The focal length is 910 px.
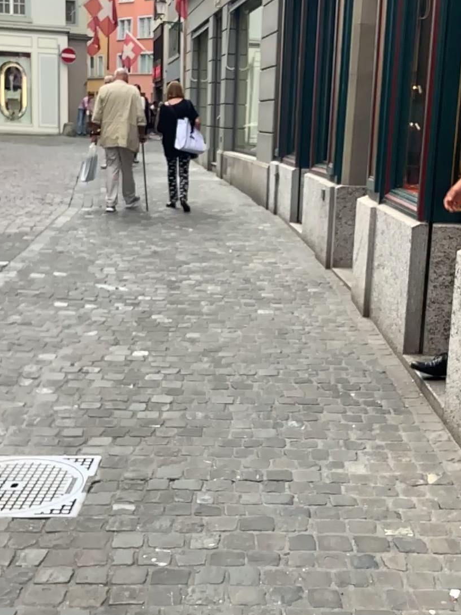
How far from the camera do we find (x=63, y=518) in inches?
115

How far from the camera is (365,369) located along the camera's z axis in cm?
459

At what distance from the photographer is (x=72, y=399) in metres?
4.06

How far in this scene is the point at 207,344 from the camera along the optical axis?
4.96 m

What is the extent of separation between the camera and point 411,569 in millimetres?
2614

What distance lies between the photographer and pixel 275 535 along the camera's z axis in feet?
9.22

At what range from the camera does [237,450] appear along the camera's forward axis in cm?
351

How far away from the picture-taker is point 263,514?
9.71ft

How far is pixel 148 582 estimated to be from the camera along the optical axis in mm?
2535
